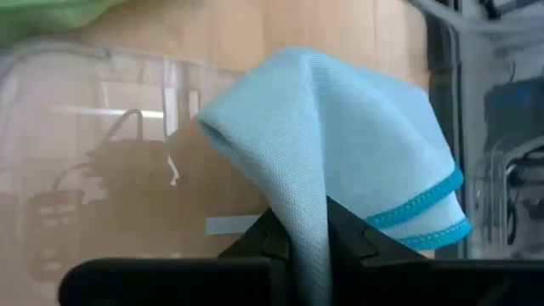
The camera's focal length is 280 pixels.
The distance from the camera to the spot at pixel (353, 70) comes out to 4.3 inches.
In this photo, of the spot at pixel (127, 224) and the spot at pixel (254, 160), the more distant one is the spot at pixel (127, 224).
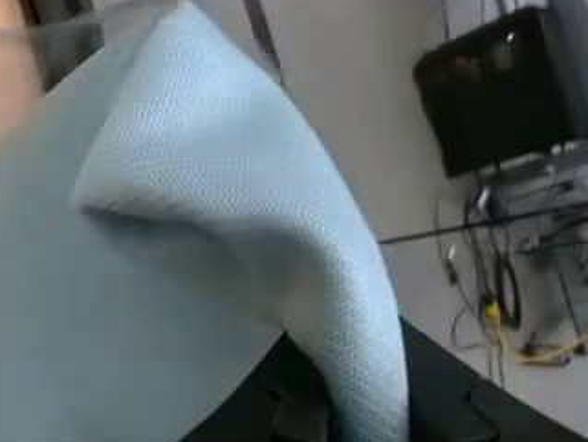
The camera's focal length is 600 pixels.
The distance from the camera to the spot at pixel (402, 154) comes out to 87.6 inches.
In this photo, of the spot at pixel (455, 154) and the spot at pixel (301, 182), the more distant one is the spot at pixel (455, 154).
